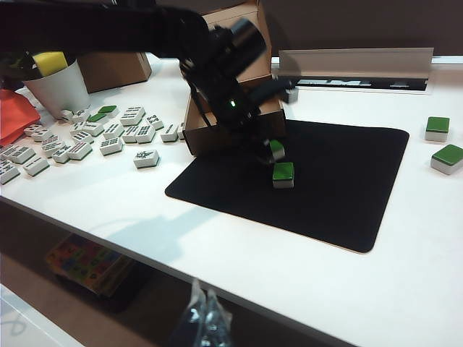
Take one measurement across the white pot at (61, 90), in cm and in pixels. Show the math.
Physical size: about 12.9 cm
Edges: (39, 100), (83, 83)
Size in the image = sqrt((83 - 39)^2 + (100 - 83)^2) = 47 px
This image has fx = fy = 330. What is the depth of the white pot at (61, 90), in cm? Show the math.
Distance from the camera = focal length * physical size / size in the image = 330 * 12.9 / 47 = 90.6 cm
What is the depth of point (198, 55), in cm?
43.2
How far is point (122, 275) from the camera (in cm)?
133.9
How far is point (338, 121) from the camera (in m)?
0.669
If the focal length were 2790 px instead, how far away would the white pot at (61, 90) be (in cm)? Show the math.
Distance from the camera = focal length * physical size / size in the image = 2790 * 12.9 / 47 = 765.8 cm
